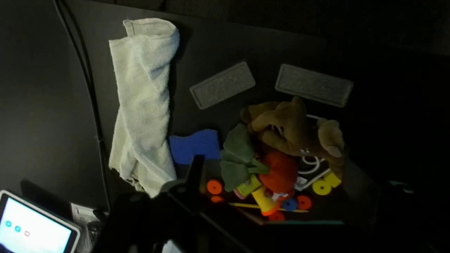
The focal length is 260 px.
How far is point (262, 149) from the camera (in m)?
0.52
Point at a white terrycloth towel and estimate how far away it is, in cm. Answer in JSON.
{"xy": [142, 52], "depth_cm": 49.0}
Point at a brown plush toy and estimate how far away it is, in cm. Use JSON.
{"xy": [302, 140], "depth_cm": 45.8}
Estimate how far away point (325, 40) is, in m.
0.44
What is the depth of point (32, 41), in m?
0.58
